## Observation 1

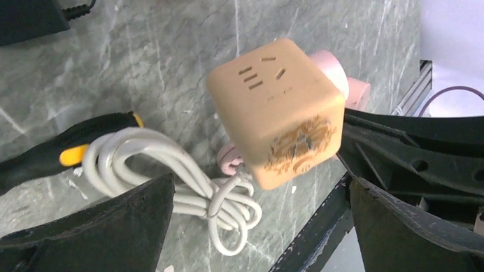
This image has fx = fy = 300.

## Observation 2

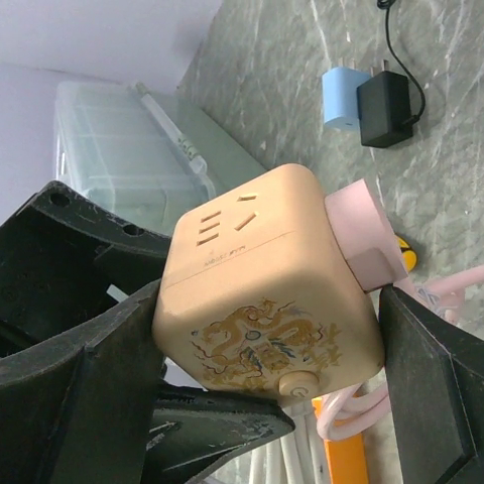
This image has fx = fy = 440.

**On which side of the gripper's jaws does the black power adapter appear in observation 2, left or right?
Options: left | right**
right

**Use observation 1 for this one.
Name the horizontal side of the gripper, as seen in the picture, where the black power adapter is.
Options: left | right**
left

